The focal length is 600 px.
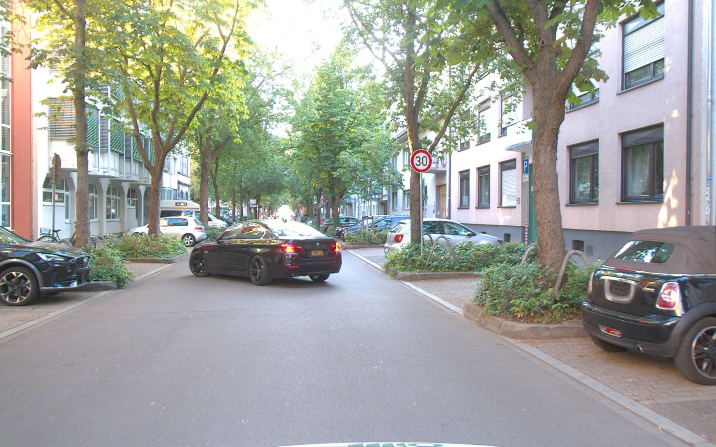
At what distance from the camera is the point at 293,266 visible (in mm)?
12868

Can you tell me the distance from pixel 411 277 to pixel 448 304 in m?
4.16

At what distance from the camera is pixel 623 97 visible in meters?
17.1

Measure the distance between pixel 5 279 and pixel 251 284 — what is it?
4848mm

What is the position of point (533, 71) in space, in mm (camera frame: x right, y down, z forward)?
(2444, -2038, 8682)

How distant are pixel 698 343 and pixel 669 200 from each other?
10515 millimetres

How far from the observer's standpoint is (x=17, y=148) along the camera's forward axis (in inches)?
934

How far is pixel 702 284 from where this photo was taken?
5.71 metres

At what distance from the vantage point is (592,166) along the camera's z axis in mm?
19141

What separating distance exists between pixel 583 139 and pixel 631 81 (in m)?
2.39

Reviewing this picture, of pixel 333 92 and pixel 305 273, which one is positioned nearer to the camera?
pixel 305 273

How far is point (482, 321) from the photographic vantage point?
8.88 m

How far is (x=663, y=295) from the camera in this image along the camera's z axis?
5868mm

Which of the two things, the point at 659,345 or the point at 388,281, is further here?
the point at 388,281

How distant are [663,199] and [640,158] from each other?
2.19 m

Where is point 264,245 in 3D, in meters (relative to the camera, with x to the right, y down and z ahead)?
(-2.20, 0.55, 13.36)

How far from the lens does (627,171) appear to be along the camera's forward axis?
17.3 meters

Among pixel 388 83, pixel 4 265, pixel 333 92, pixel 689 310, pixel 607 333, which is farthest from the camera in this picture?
pixel 333 92

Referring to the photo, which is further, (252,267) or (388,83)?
(388,83)

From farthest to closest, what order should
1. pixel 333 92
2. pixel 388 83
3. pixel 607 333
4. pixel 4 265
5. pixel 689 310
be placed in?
pixel 333 92
pixel 388 83
pixel 4 265
pixel 607 333
pixel 689 310

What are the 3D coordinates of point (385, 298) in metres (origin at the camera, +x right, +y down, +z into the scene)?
(0.42, 1.44, 11.57)

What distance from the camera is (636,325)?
6.07 meters

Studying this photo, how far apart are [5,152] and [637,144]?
22217 millimetres
